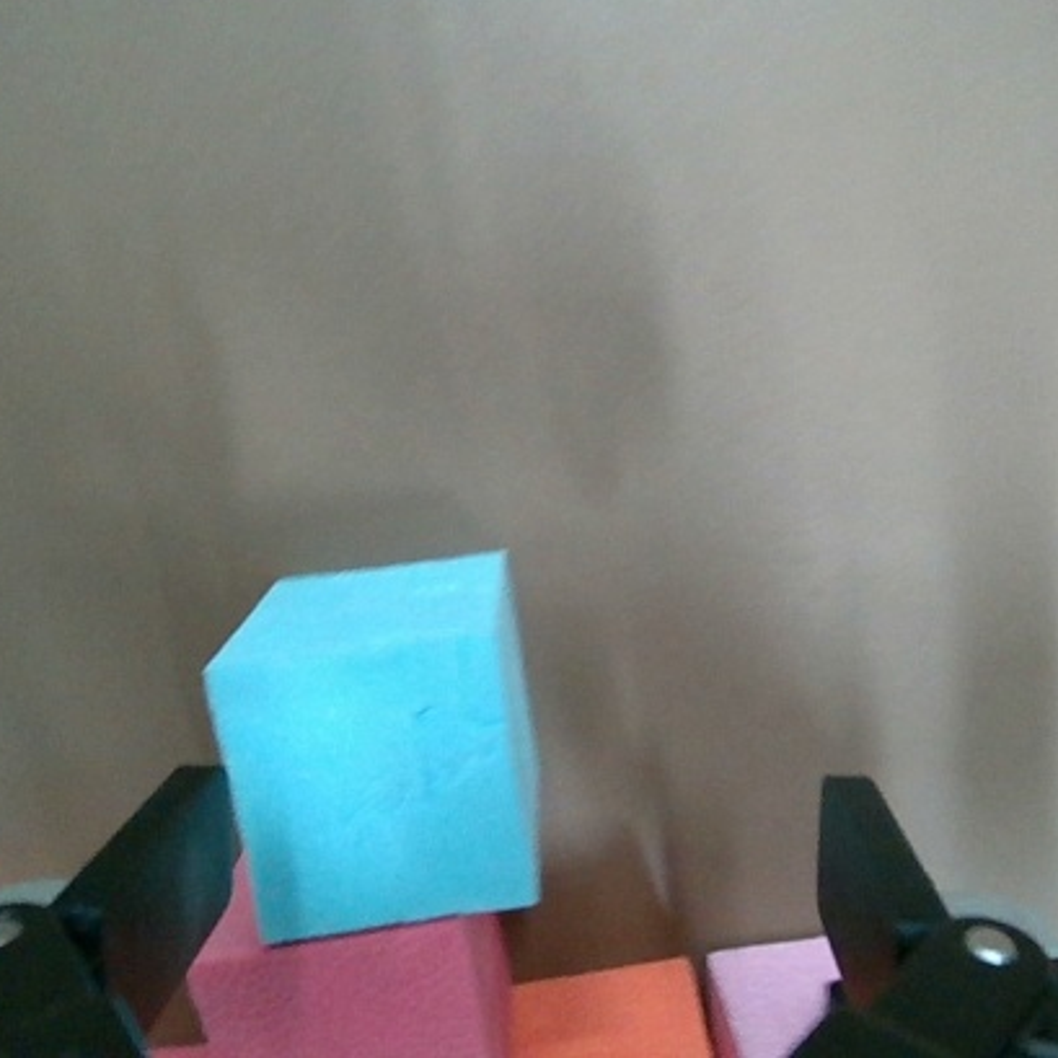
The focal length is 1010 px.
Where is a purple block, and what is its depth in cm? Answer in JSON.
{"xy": [769, 992], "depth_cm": 25.7}
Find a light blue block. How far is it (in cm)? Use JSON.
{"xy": [366, 694], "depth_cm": 19.7}
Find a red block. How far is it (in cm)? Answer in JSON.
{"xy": [407, 992], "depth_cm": 20.7}
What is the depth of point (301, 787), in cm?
19.9
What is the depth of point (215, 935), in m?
0.21
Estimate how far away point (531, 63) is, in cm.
23.7
